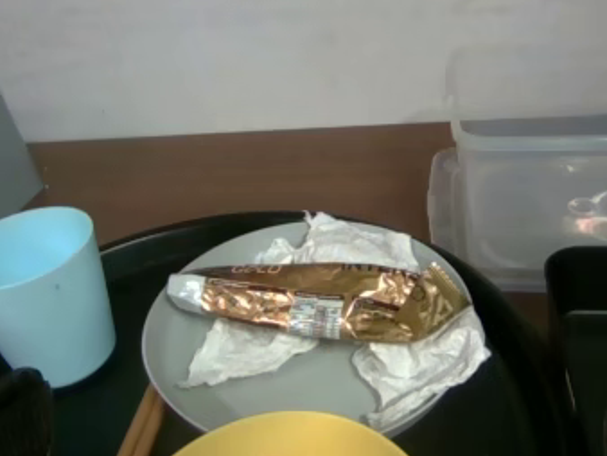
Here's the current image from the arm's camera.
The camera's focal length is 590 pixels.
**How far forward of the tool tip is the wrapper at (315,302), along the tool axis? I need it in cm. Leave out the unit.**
19.8

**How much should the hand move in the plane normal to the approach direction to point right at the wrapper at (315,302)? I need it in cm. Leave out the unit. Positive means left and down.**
(0.7, 12.3)

